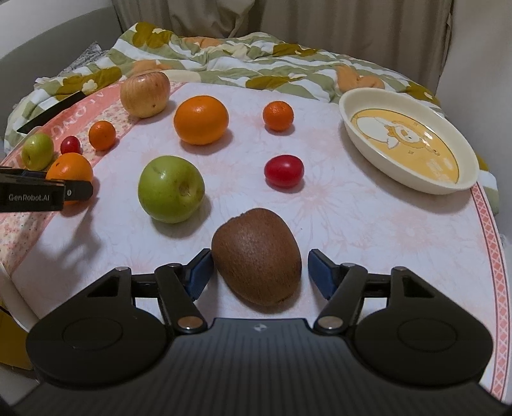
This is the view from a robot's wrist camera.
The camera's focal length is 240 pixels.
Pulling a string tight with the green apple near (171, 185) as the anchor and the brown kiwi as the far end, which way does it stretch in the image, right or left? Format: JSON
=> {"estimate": "right"}
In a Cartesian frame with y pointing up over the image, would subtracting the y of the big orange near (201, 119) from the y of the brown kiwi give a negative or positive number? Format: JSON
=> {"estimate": "negative"}
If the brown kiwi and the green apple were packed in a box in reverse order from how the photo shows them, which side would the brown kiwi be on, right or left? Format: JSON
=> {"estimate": "left"}
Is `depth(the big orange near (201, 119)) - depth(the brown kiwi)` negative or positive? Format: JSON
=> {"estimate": "positive"}
